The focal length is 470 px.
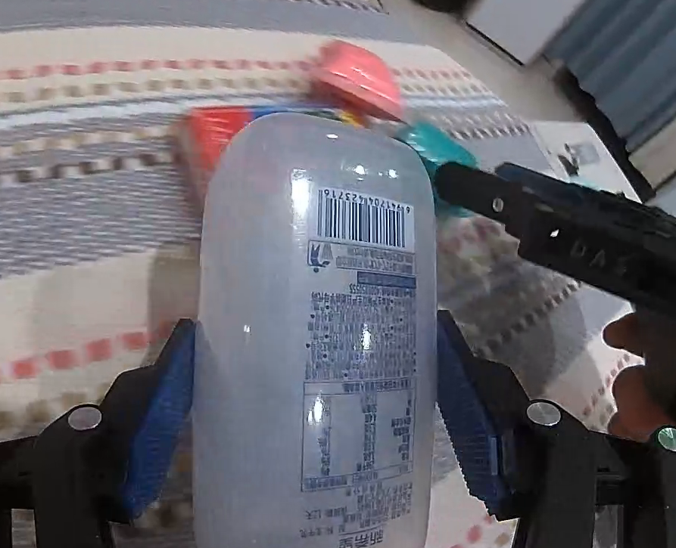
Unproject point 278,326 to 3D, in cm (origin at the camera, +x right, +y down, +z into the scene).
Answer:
(-1.3, 1.2, 10.2)

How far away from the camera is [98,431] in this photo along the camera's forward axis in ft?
0.248

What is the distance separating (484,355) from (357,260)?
0.452 feet

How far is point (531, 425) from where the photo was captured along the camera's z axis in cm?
8.2

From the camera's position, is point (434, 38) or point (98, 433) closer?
point (98, 433)

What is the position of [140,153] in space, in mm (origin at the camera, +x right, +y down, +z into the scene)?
(-80, -47, 171)

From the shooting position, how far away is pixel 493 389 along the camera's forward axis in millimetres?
96

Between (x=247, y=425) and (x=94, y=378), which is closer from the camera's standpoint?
(x=247, y=425)

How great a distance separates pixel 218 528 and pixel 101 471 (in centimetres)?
4.1

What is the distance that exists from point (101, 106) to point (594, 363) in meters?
0.312

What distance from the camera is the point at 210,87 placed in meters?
0.205

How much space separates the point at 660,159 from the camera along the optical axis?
2.167 m

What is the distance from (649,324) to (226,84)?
0.226 metres

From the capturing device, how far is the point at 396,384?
0.112m

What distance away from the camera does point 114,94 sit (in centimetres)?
17.5

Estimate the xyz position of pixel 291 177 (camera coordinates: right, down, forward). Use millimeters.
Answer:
(-11, -22, 106)

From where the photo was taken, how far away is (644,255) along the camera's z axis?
0.131 m

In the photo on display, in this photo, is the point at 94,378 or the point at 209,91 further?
the point at 209,91

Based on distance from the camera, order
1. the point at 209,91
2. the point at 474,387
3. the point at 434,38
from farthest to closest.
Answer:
the point at 434,38
the point at 209,91
the point at 474,387

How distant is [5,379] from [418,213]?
13.2 centimetres

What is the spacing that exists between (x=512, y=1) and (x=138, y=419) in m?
2.731

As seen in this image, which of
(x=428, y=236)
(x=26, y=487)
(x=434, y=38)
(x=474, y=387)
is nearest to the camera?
(x=26, y=487)

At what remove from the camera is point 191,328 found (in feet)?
0.373
